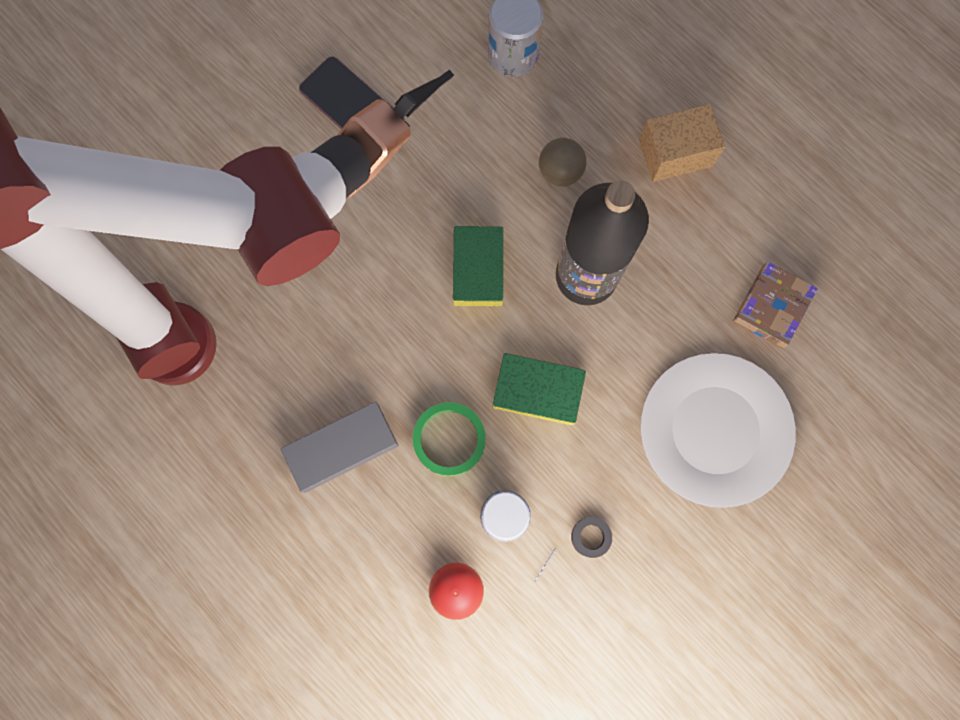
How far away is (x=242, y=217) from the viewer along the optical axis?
2.507ft

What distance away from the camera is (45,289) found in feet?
4.129

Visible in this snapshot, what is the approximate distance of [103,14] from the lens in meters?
1.336

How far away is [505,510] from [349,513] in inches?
9.21

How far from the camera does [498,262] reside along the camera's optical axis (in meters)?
1.232

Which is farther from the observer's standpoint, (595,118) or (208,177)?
(595,118)

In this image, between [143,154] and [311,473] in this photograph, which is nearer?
[311,473]

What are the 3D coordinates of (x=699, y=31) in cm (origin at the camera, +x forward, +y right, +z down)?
(133.1, 32.3, -48.4)

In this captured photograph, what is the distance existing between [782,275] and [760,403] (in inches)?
7.03

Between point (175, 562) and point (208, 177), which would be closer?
point (208, 177)

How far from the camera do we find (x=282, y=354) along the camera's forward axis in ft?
4.074

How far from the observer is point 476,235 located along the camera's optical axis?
123.9 cm

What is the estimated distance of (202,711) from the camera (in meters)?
1.156

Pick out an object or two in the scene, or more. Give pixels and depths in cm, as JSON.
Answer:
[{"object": "box", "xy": [775, 305], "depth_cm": 122.9}, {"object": "bottle", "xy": [600, 241], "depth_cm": 101.2}]

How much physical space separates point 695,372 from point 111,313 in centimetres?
73.7

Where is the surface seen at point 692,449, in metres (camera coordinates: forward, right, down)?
(1.214, 0.285, 0.120)

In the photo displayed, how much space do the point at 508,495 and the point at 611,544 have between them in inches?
6.96

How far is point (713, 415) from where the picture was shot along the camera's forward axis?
122.2cm
